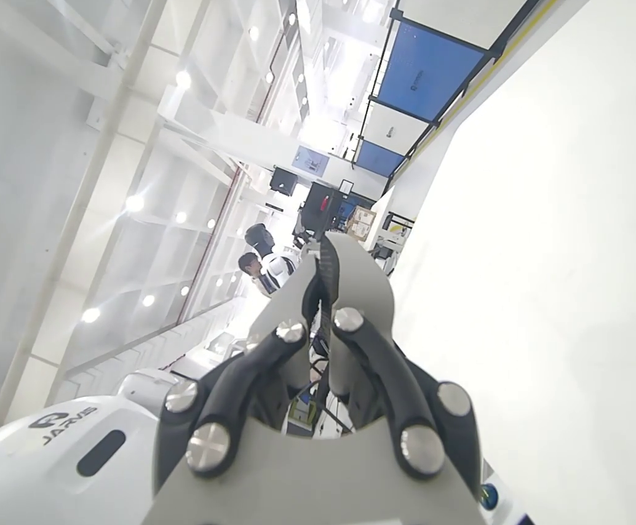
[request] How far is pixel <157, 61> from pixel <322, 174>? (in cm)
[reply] 303
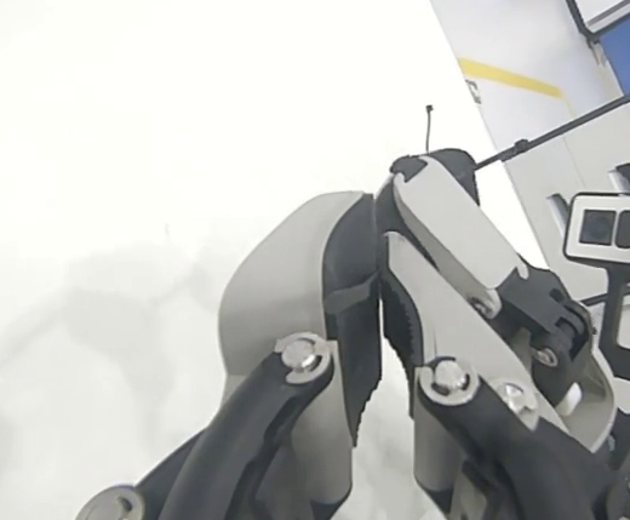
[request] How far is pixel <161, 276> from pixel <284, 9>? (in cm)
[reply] 22
